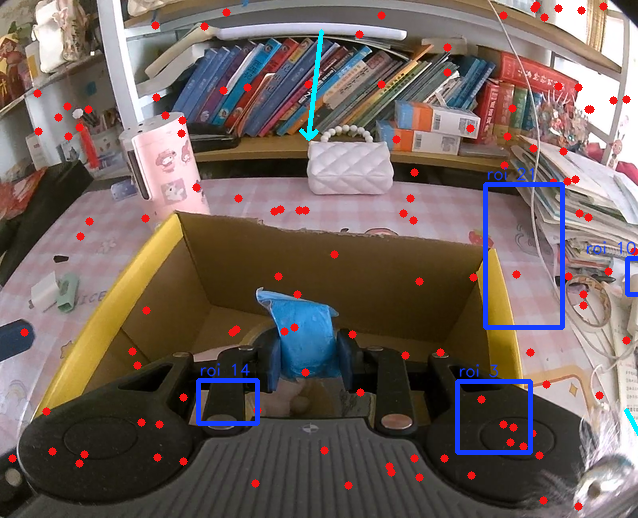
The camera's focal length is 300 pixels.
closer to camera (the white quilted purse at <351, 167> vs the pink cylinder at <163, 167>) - The pink cylinder
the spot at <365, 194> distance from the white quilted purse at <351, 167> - 5.1 centimetres
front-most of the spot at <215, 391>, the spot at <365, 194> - The spot at <215, 391>
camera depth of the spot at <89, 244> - 39.3 centimetres
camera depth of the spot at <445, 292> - 20.2 centimetres
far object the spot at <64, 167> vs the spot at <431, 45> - The spot at <64, 167>
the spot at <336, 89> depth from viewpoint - 45.5 centimetres
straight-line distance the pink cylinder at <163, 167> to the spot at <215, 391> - 29.4 centimetres
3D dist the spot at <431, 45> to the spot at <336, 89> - 18.8 centimetres
